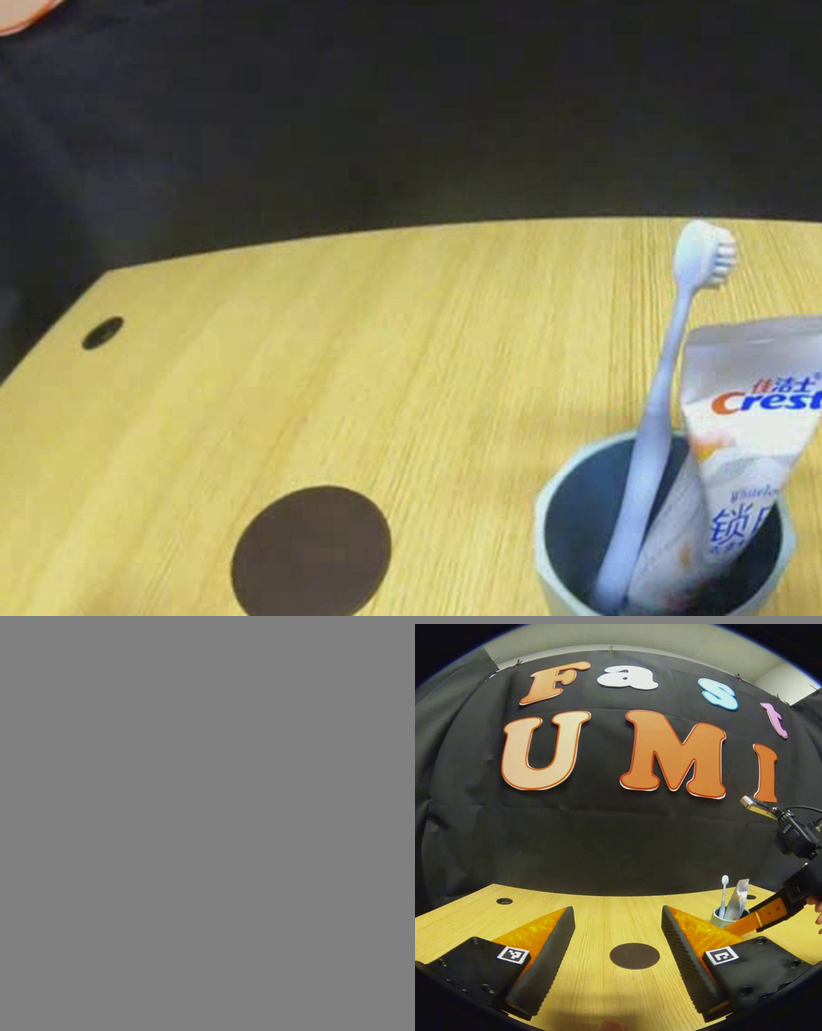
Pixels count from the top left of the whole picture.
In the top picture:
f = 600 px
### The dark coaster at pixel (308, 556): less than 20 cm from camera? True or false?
false

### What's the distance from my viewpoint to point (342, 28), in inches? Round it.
15

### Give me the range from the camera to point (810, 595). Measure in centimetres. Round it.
17

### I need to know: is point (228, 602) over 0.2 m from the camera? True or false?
true

